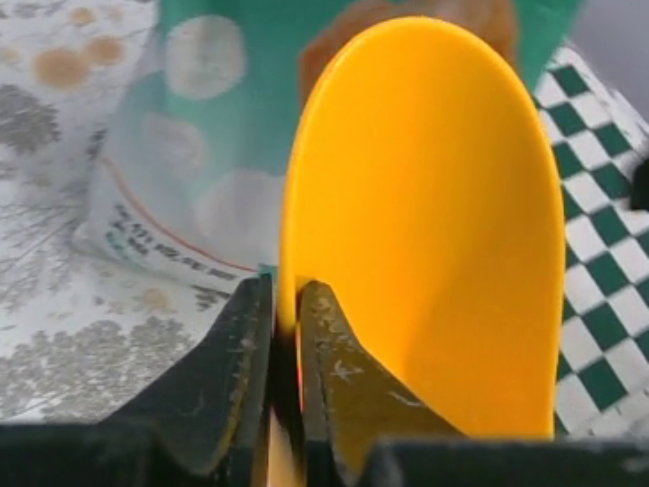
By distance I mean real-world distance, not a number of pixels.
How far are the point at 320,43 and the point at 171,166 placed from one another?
0.109m

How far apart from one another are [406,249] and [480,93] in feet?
0.114

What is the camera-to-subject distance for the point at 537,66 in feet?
1.154

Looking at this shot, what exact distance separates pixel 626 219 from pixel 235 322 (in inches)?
26.80

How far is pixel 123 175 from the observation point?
0.420 m

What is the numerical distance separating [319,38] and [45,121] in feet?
1.058

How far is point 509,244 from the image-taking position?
0.491 ft

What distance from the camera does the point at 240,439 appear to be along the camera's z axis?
76 mm

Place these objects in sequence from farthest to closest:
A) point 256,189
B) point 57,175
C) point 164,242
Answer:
point 57,175
point 164,242
point 256,189

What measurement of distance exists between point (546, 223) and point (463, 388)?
0.041 metres

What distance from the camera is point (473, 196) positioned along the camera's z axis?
147 mm

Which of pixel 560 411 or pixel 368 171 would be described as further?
pixel 560 411

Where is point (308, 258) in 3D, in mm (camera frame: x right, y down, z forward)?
(-3, 2, 134)

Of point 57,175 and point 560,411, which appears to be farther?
point 560,411

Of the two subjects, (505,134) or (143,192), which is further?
(143,192)

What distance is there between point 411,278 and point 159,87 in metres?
0.235

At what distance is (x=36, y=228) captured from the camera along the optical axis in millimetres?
526

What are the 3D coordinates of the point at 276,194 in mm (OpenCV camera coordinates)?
(-24, -25, 381)

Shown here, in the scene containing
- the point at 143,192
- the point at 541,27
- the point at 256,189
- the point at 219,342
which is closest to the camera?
the point at 219,342

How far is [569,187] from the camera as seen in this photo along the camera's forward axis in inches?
28.40

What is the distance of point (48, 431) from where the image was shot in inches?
1.36

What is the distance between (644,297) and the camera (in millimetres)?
692

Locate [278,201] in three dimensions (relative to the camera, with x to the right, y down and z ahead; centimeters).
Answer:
(-2.4, -2.1, 38.3)
